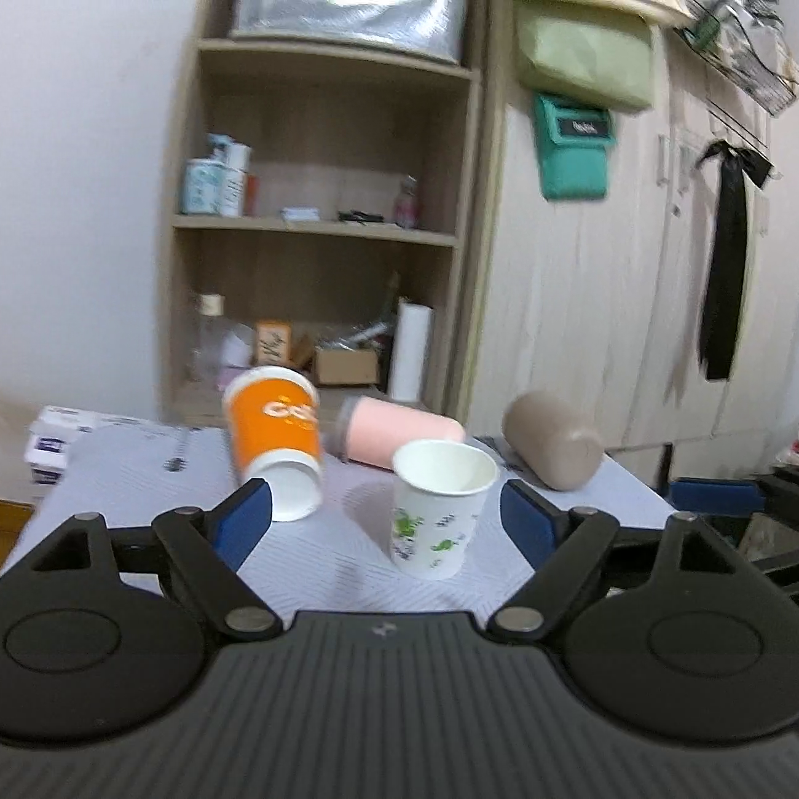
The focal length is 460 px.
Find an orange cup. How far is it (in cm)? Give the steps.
Pixel: (271, 406)
Edges: (232, 445), (320, 441)
Size in pixels = √((320 − 232)² + (445 − 441)²) = 88 px
Physical size ≈ 7.6 cm
Depth = focal length × physical size / size in pixels = 460 × 7.6 / 88 = 39.7 cm
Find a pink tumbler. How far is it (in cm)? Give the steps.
Pixel: (373, 428)
Edges: (390, 469), (407, 406)
Size in pixels = √((407 − 390)² + (469 − 406)²) = 65 px
Physical size ≈ 6.3 cm
Depth = focal length × physical size / size in pixels = 460 × 6.3 / 65 = 44.6 cm
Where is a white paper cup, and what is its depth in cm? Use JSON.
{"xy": [428, 495], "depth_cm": 27.4}
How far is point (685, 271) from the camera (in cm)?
80.3
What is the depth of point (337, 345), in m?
0.96
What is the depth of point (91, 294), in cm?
97.4
